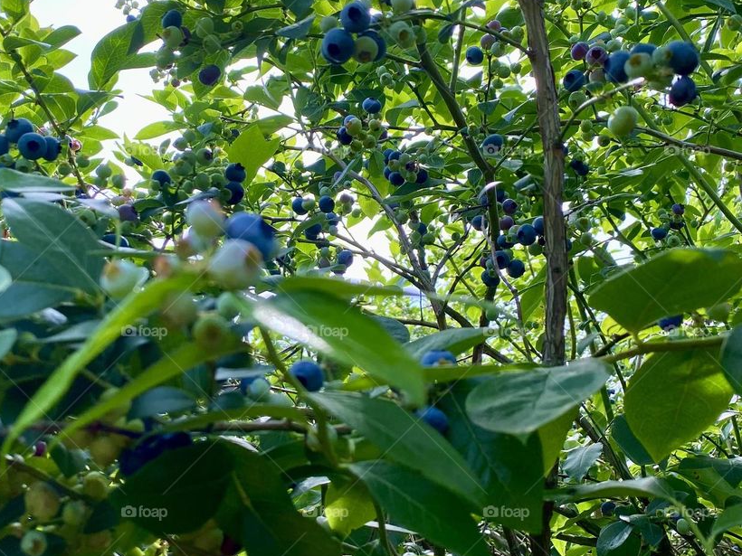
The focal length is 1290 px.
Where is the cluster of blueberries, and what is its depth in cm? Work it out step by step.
Pixel: (637, 67)
Opposite edges: (567, 70), (695, 69)
Size in pixels = sqrt((695 - 567)^2 + (70 - 69)^2) = 128 px
True size ≈ 6.2 cm
Depth = focal length * true size / size in pixels = 1290 * 6.2 / 128 = 62.5 cm
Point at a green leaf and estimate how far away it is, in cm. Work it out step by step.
Pixel: (341, 334)
Opposite edges: (256, 299), (423, 378)
Size in pixels = sqrt((423 - 256)^2 + (378 - 299)^2) = 185 px
True size ≈ 4.5 cm
Depth = focal length * true size / size in pixels = 1290 * 4.5 / 185 = 31.4 cm
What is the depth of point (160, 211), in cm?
83.6
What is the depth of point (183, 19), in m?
0.786
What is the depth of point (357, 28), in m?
0.711
